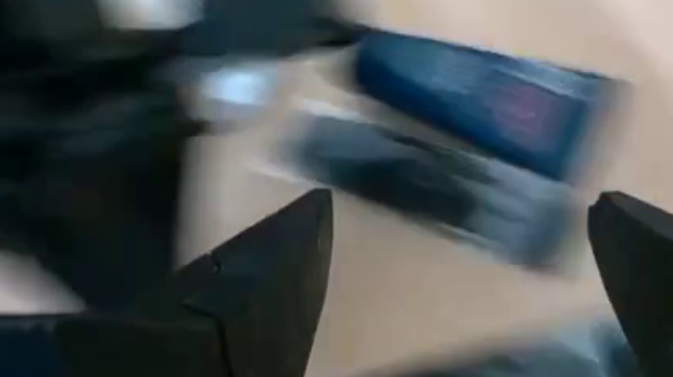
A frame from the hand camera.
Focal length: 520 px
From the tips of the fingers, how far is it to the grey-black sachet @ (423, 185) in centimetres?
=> 8cm
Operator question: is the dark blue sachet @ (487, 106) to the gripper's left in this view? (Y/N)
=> N
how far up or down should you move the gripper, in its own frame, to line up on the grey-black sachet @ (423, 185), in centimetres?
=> down: 3cm
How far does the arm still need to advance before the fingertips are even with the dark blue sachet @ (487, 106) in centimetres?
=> 8cm
